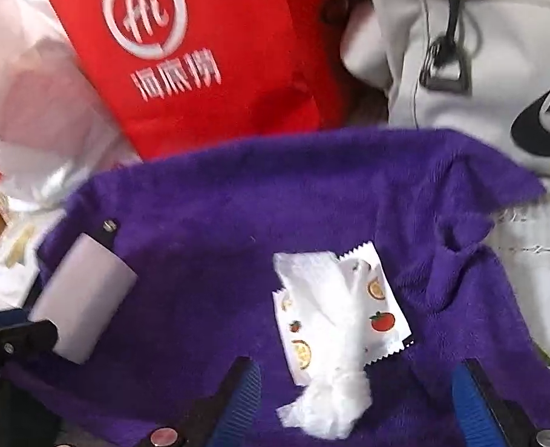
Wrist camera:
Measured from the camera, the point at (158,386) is 8in away.
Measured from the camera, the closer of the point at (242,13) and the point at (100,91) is the point at (242,13).
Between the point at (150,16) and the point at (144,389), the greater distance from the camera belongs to the point at (150,16).
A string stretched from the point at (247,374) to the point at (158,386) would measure 5in.
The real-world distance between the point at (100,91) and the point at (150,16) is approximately 5in.
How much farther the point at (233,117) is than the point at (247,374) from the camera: 8in.
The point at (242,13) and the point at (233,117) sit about 4in from each other.
